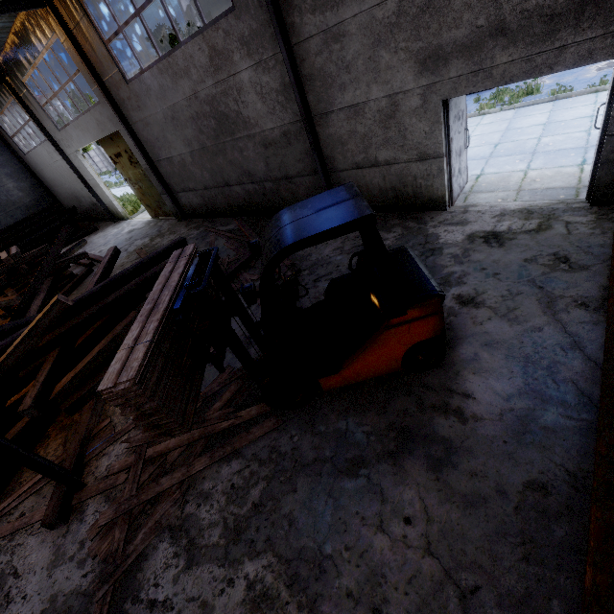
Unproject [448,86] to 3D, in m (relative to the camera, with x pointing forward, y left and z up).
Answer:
(5.42, -2.50, 3.89)

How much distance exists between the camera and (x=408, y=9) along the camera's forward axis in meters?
5.02

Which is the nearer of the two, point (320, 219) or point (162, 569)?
point (320, 219)

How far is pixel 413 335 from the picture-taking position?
365 cm

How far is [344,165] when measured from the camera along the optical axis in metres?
7.59

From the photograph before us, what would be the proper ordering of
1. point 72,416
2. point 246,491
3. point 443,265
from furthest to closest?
point 72,416 > point 443,265 > point 246,491

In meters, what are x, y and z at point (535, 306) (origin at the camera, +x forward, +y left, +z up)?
(4.31, -3.21, 0.01)

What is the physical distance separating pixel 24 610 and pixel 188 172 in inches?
455

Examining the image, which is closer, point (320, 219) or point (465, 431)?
point (320, 219)

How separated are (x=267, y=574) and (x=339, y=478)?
113 cm

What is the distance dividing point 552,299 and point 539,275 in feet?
1.82

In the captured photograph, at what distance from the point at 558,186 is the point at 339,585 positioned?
7906mm

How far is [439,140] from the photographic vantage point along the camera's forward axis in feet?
19.9

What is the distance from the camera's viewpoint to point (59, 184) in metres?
19.9

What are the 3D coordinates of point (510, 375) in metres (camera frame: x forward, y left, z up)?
(3.71, -2.46, -0.83)

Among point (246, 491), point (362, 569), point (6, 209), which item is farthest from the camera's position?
point (6, 209)

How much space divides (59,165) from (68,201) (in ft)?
13.9

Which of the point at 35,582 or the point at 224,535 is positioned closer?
the point at 224,535

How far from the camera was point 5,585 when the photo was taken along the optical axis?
3893mm

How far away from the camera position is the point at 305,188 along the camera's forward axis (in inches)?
346

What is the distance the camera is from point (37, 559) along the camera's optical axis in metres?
4.00

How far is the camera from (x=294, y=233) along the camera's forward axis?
310 cm

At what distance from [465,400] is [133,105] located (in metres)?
13.1
